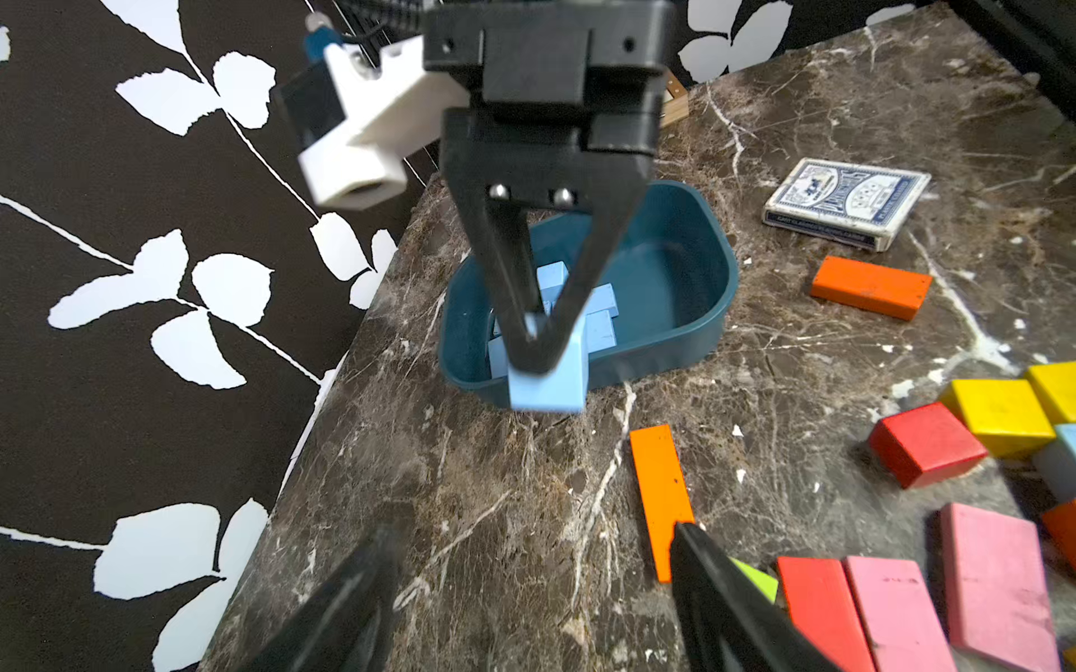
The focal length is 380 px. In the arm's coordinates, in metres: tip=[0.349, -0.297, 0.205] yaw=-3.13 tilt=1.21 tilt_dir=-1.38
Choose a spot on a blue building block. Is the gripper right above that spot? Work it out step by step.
Blue building block: pixel (548, 386)
Where the gripper would land: (661, 611)
Error right in the picture ≈ 0.000 m
Error up in the picture ≈ 0.052 m
Picture right, in the arm's axes = (cos(yaw), sin(yaw)) = (cos(-3.13), sin(-3.13)) = (-1.000, -0.012)
Picture up, in the arm's axes = (-sin(yaw), cos(yaw)) = (0.012, -1.000)
Move = error right × picture right + error up × picture up = 0.000 × (-1.000, -0.012) + 0.052 × (0.012, -1.000) = (0.001, -0.052) m
New position = tip + move = (0.349, -0.297) + (0.001, -0.052) = (0.350, -0.349) m
Length of the move = √(0.001² + (-0.052)²) = 0.052 m
Lined up (within 0.02 m)? 0.052 ≥ 0.02, so no
